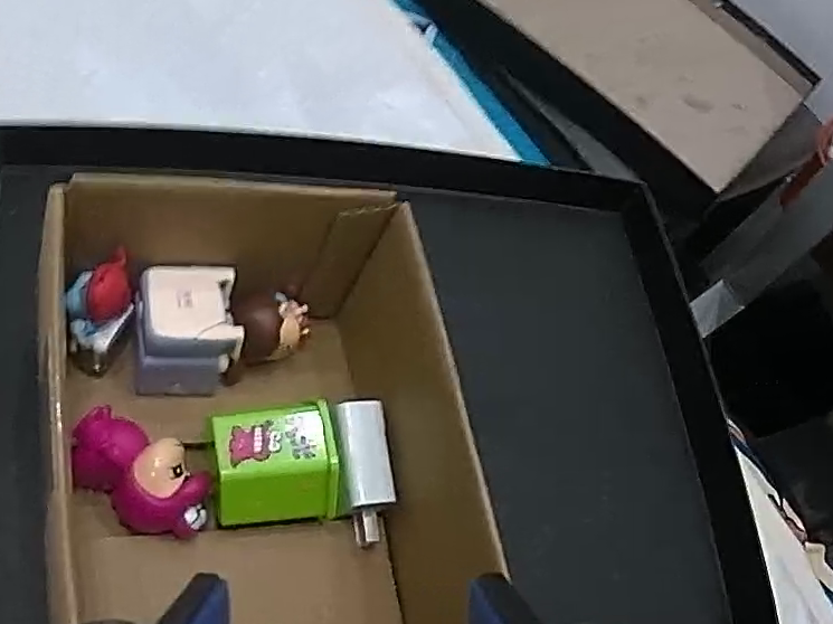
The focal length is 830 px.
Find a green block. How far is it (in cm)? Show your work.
Position in the image: (277, 459)
Edge pixels: (216, 469), (338, 458)
Size in the image = sqrt((338 - 216)^2 + (469 - 458)^2) = 122 px
Real size: about 5.1 cm
Distance from the camera = focal length * real size / size in the image = 830 * 5.1 / 122 = 34.7 cm
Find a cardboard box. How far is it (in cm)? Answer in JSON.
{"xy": [327, 615], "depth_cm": 35.3}
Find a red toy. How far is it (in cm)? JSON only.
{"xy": [147, 474], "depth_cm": 33.1}
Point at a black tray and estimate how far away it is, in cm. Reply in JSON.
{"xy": [618, 494], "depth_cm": 45.2}
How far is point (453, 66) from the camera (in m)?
0.593
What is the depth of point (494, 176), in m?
0.505
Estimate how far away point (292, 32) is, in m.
0.541
